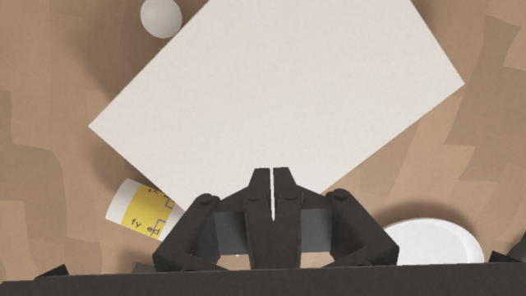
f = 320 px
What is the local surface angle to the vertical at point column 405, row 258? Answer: 90°
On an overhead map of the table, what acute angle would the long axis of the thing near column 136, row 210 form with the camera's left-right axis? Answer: 28°
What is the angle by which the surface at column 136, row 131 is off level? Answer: 0°
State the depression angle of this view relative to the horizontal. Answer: 69°
